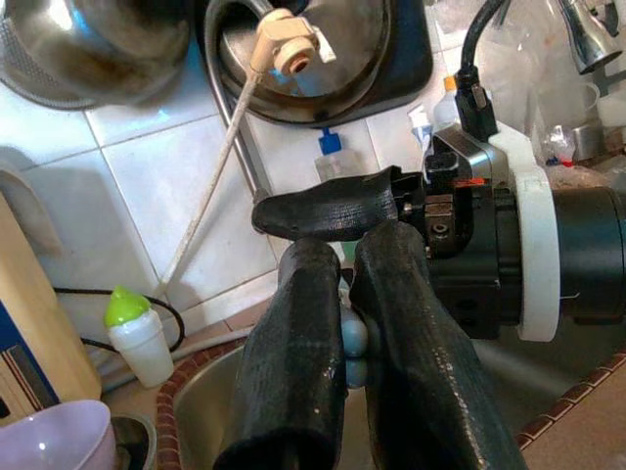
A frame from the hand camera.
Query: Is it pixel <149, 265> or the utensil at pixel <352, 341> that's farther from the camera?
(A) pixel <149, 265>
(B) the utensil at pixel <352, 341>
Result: (A) pixel <149, 265>
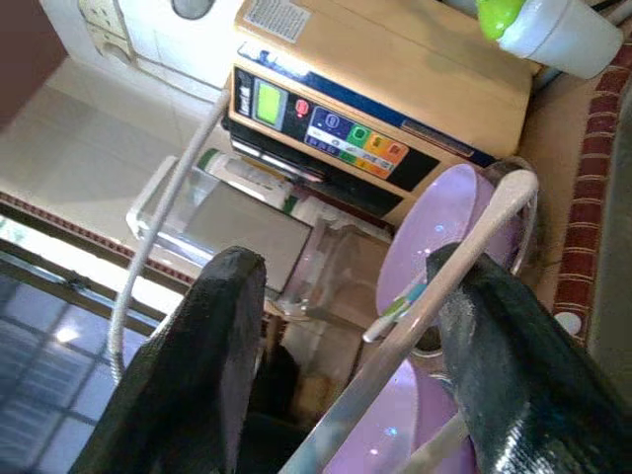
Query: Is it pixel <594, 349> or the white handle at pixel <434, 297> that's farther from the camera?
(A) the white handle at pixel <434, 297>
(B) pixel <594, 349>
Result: (B) pixel <594, 349>
